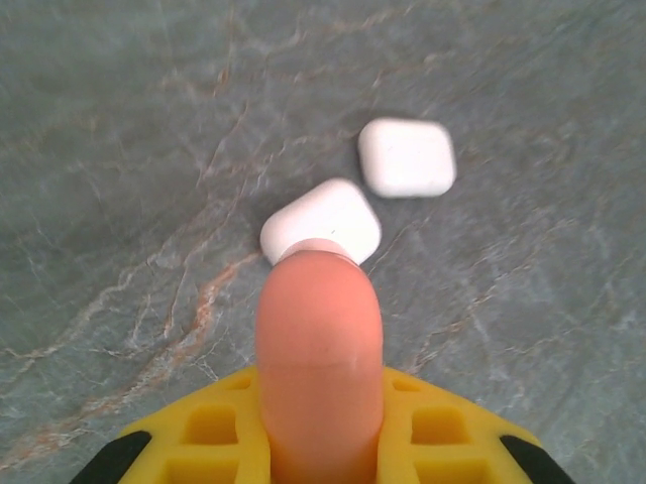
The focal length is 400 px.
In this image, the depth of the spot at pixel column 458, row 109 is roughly 272 mm.
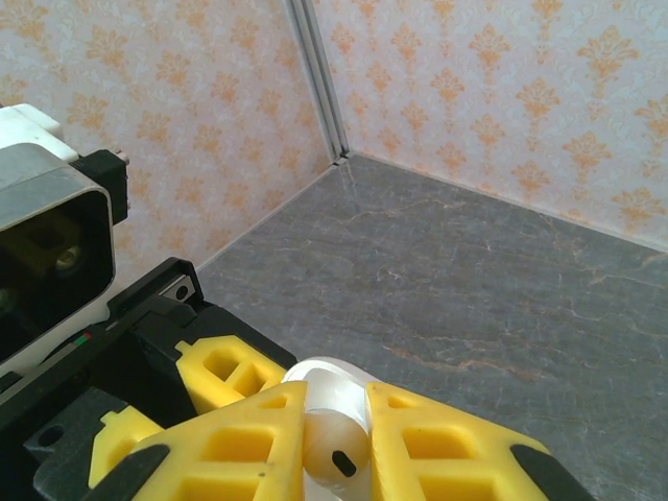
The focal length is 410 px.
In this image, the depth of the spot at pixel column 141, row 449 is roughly 63 mm.
